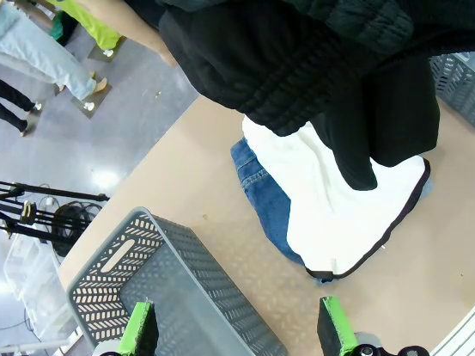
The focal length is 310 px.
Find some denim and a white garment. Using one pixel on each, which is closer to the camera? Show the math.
Denim: pixel (269, 201), depth ≈ 45.2 cm
White garment: pixel (337, 223), depth ≈ 36.9 cm
Compare the depths: 36.9 < 45.2
Closer to the camera: white garment
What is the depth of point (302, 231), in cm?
38.6
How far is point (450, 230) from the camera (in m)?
0.370
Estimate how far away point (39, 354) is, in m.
1.853
